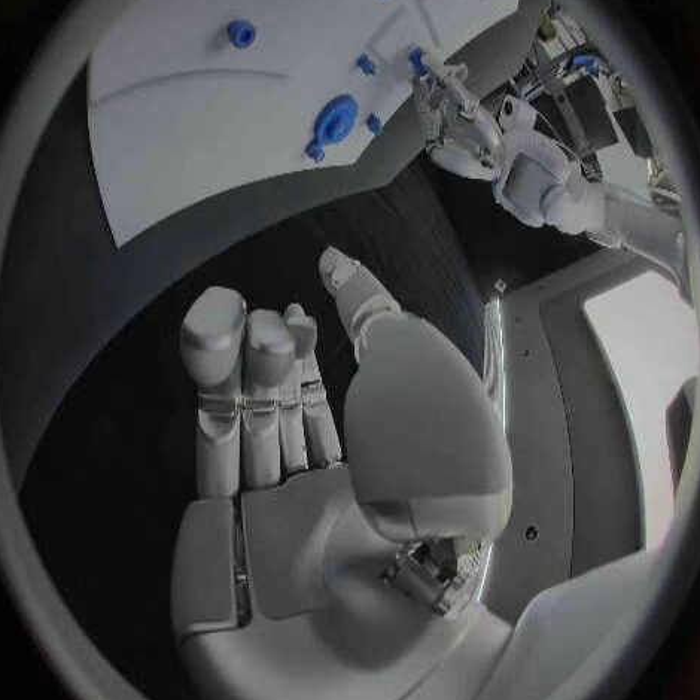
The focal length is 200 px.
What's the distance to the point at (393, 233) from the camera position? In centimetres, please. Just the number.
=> 128.6
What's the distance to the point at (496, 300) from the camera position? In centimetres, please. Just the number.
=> 217.1
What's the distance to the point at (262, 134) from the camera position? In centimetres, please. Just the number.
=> 13.7
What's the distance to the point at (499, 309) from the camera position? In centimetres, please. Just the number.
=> 203.7
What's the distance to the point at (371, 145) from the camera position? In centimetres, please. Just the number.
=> 32.2
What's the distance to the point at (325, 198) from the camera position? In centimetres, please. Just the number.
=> 41.6
